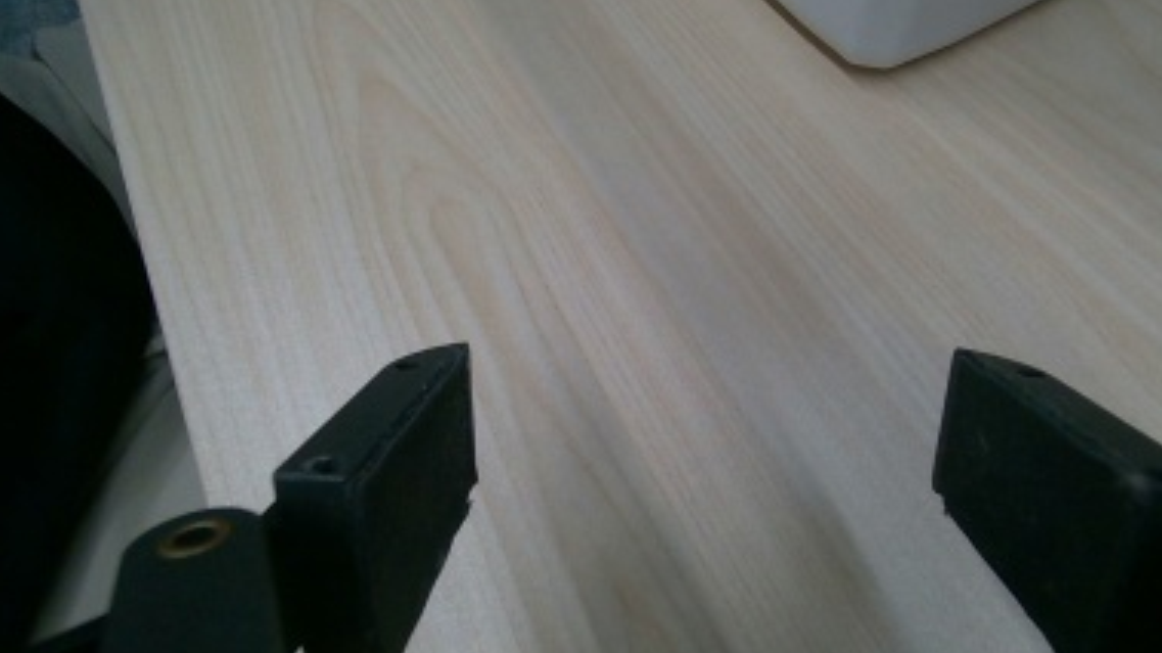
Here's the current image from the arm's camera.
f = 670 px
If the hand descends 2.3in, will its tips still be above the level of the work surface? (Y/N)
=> N
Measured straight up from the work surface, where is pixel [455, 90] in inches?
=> Measured up from the work surface, pixel [455, 90] is at 0.0in.
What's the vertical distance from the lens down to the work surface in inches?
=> The lens's height over the work surface is 5.3in.
